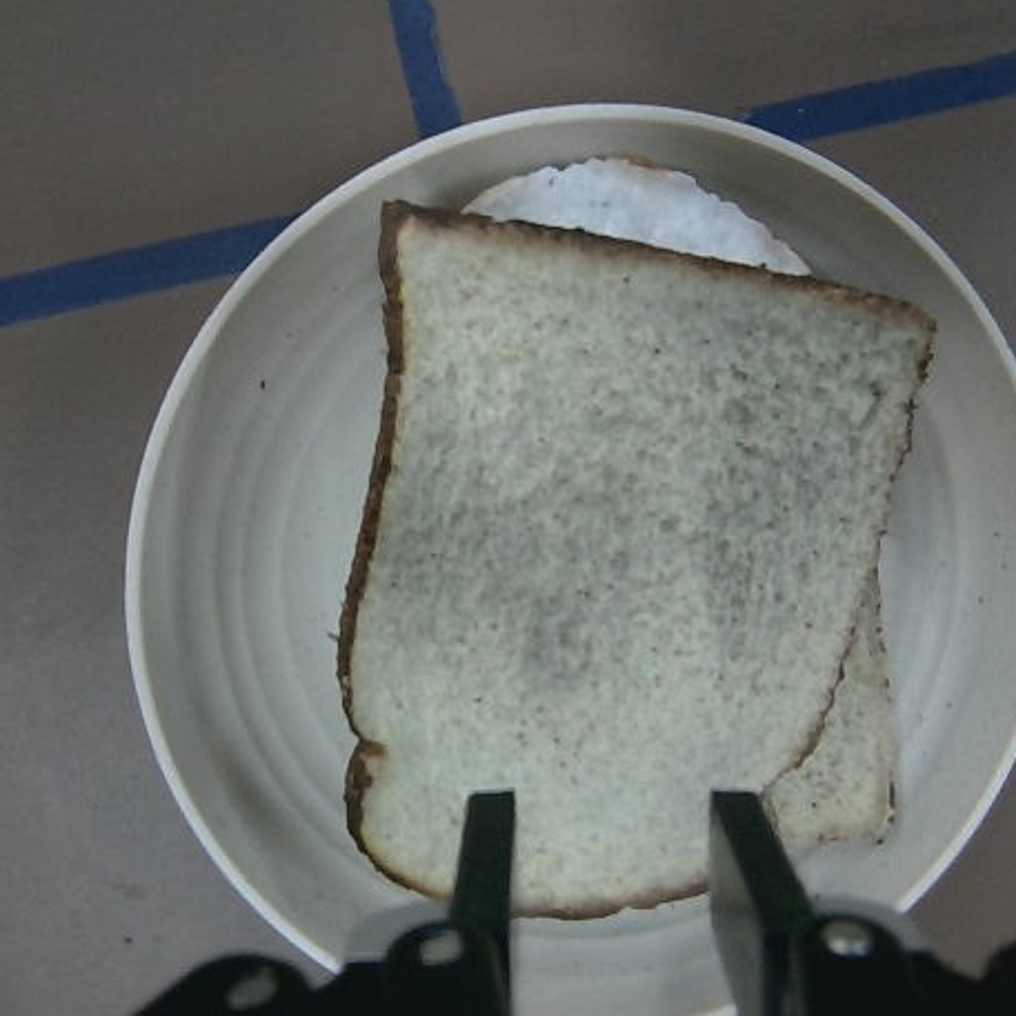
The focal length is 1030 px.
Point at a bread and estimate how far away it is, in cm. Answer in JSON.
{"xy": [643, 443], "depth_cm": 19.2}
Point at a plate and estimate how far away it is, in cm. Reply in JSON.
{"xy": [252, 483], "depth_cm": 21.9}
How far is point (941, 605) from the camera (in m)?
0.246
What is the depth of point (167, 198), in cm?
22.3
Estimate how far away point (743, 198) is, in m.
0.223
